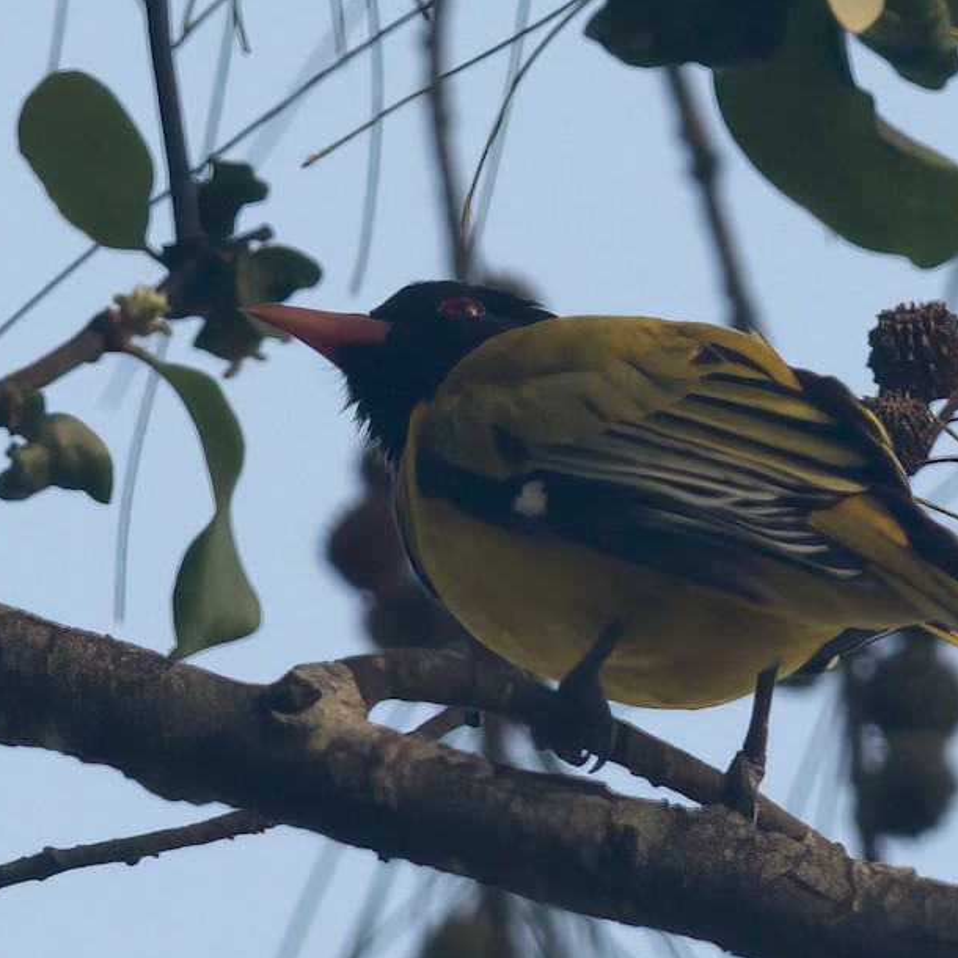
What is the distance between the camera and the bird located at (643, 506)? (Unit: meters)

0.649 m.

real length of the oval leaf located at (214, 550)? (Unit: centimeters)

5.9 cm.

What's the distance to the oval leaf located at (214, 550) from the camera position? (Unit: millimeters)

631 mm.

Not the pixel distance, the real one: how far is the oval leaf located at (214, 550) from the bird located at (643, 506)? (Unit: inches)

3.8 in.

